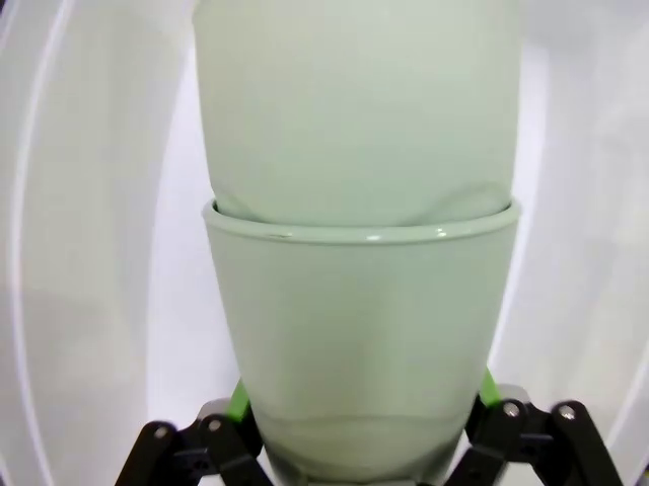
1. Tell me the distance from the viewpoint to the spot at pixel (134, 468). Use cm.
Roughly 7.4cm.
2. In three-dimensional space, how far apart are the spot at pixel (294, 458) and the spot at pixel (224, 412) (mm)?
Around 26mm, point to point.
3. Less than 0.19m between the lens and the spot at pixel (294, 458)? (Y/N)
Y
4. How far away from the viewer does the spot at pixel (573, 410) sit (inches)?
Approximately 3.2in.
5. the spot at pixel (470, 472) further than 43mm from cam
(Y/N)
Y
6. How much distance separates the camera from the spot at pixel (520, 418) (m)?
I'd say 0.087m.
